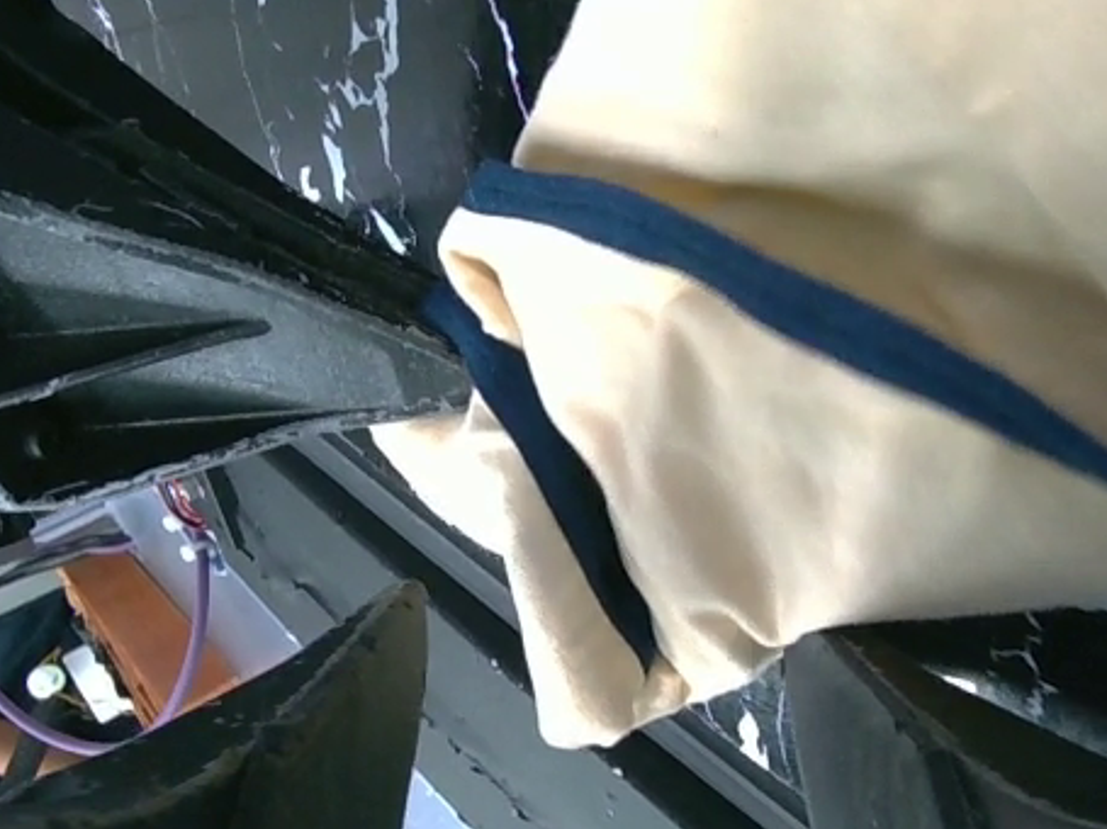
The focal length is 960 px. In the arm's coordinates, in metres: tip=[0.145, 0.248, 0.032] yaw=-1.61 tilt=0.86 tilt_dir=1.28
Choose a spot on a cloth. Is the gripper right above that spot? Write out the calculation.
Cloth: pixel (896, 285)
Going straight down, the gripper lands at: (599, 613)
Gap right in the picture ≈ 0.033 m
Gap up in the picture ≈ 0.065 m
Picture right, in the arm's axes = (cos(yaw), sin(yaw)) = (cos(-1.61), sin(-1.61)) = (-0.039, -0.999)
Picture up, in the arm's axes = (-sin(yaw), cos(yaw)) = (0.999, -0.039)
Move = gap right × picture right + gap up × picture up = 0.033 × (-0.039, -0.999) + 0.065 × (0.999, -0.039) = (0.064, -0.036) m
Goal = tip + move = (0.145, 0.248) + (0.064, -0.036) = (0.209, 0.212) m
Length of the move = √(0.064² + (-0.036)²) = 0.073 m
Lined up (within 0.02 m)? 0.073 ≥ 0.02, so no
